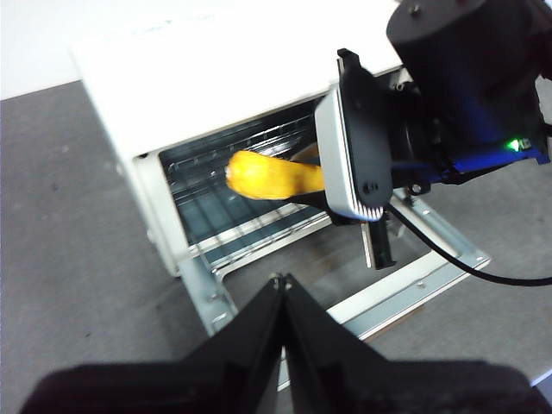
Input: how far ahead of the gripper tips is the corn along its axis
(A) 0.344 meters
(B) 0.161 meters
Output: (B)
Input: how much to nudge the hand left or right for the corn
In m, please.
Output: left 0.008 meters
